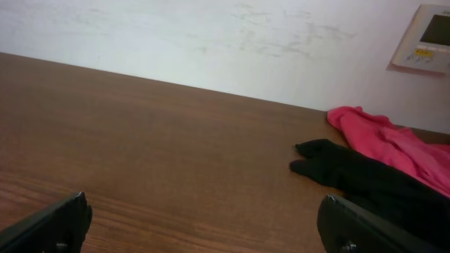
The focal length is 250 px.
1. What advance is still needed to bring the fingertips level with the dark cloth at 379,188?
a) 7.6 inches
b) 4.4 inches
a) 7.6 inches
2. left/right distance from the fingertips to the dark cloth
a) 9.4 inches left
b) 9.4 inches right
b) 9.4 inches right
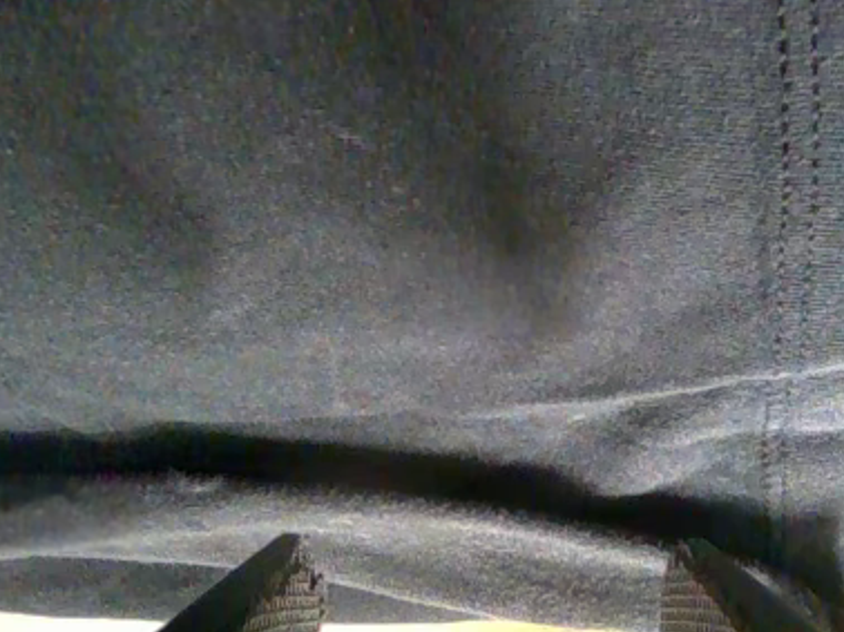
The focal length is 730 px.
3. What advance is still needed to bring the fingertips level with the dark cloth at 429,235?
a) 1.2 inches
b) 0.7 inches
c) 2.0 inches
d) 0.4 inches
a) 1.2 inches
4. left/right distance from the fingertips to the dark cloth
0.3 inches left
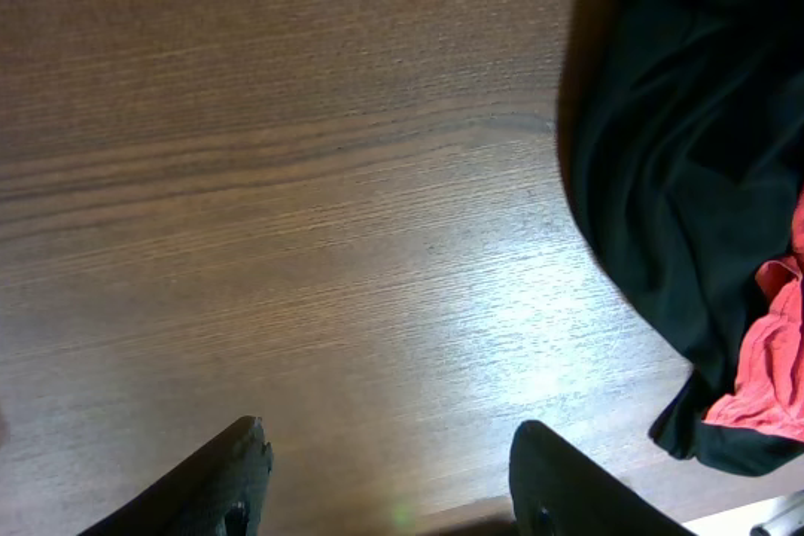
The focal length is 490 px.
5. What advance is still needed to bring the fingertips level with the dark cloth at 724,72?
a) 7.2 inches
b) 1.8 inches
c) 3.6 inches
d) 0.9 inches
a) 7.2 inches
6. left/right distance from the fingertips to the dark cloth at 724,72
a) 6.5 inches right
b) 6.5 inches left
a) 6.5 inches right
